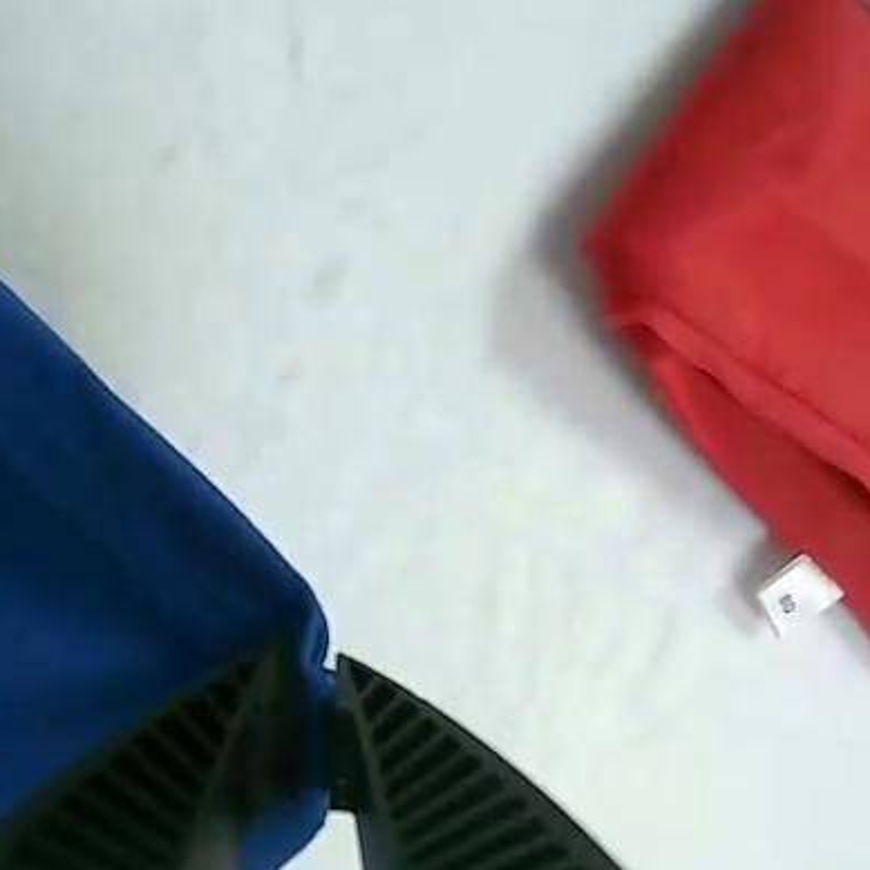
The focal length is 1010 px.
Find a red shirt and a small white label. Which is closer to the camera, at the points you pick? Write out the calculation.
Red shirt: at (850, 294), depth ≈ 19.9 cm
Small white label: at (799, 596), depth ≈ 22.4 cm
Comparison: 19.9 < 22.4
Closer: red shirt
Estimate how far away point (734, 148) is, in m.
0.20
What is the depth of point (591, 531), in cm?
22.0
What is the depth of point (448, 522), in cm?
21.4
